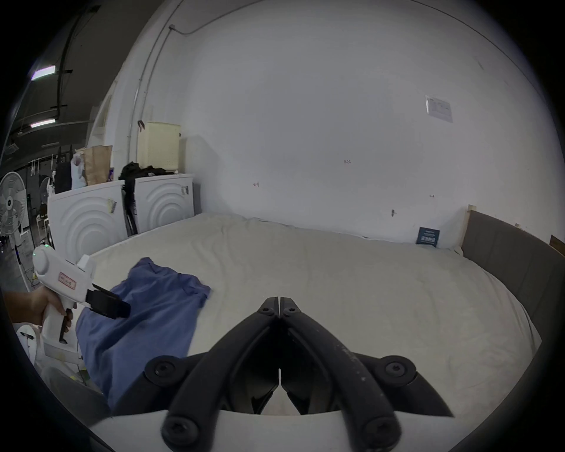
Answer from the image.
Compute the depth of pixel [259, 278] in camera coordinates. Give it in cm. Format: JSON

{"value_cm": 51.1}

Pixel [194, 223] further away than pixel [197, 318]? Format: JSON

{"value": true}

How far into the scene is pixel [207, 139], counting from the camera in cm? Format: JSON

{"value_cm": 130.0}

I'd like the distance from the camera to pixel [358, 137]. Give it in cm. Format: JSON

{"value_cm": 88.9}

